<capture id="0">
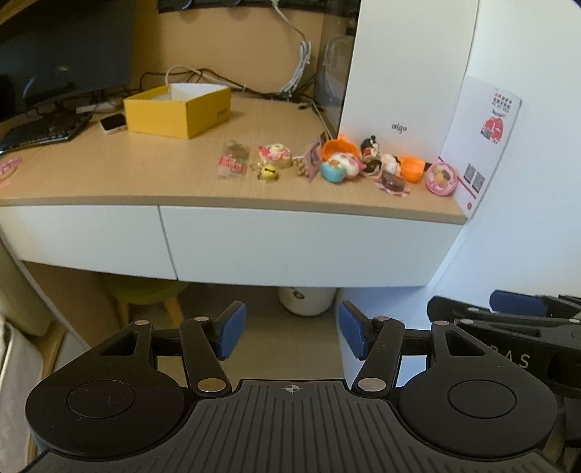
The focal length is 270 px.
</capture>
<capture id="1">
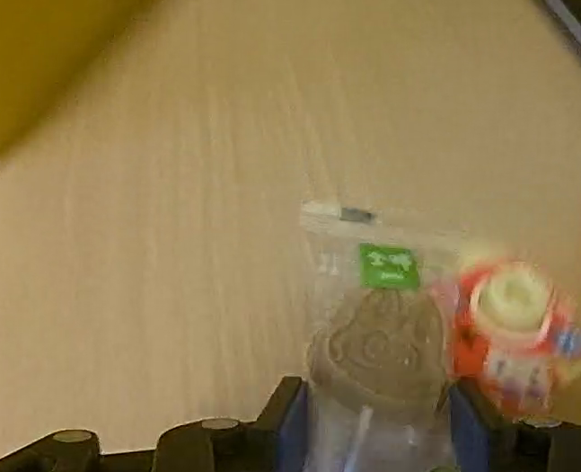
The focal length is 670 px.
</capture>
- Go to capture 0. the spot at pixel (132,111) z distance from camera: 467mm
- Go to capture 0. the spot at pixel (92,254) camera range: 403mm
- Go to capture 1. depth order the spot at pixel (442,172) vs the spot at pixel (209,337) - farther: The spot at pixel (442,172)
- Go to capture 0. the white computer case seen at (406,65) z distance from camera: 350mm
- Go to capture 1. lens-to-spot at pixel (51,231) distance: 220mm
